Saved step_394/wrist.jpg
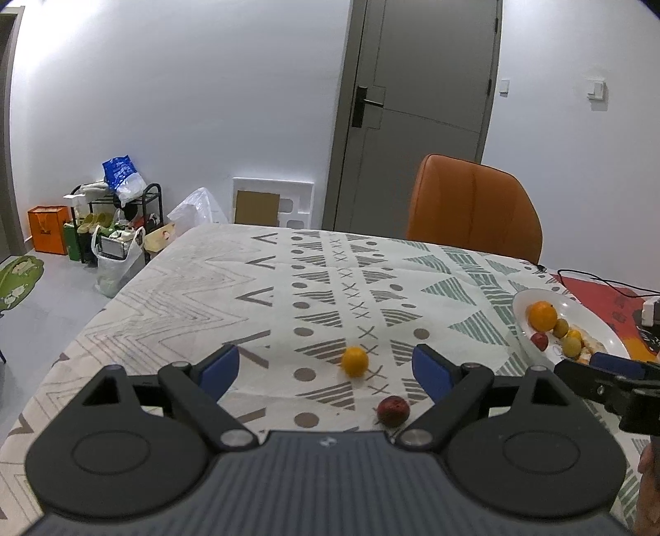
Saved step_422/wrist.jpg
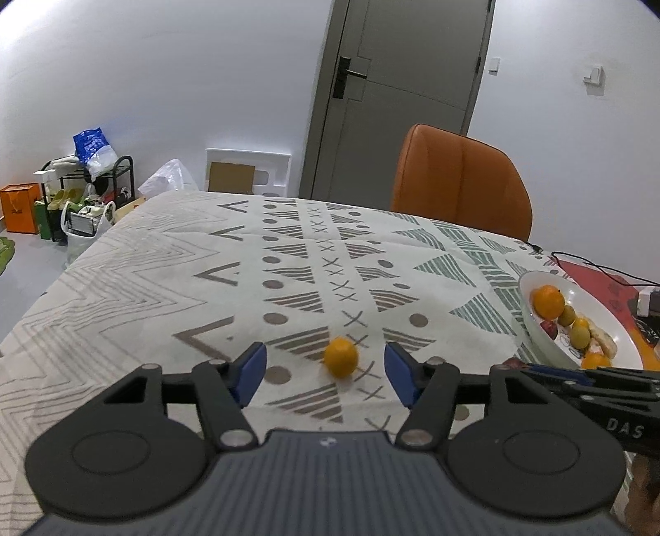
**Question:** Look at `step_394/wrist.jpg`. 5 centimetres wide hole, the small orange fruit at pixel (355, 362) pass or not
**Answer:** Yes

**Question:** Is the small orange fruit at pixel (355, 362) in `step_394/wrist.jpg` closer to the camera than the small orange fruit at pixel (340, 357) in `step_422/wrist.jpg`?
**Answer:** No

